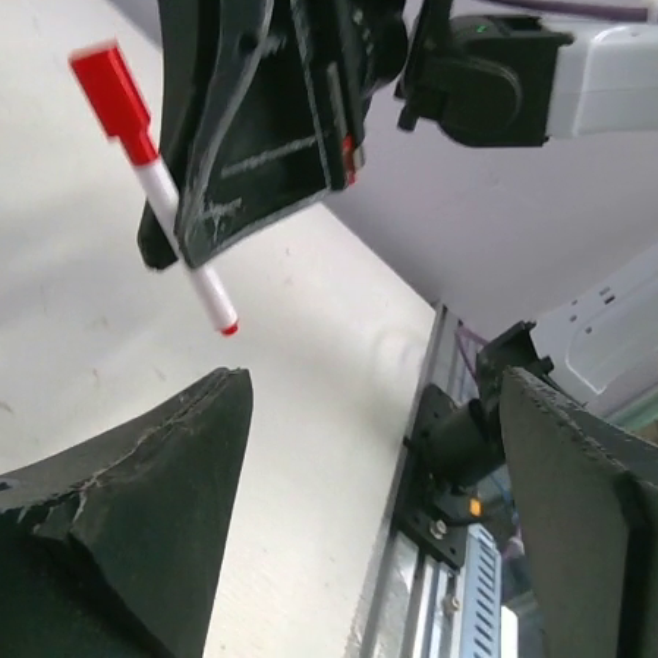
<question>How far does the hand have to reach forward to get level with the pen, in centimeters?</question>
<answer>7.0</answer>
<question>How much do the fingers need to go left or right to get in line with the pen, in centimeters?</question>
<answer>left 7.7</answer>
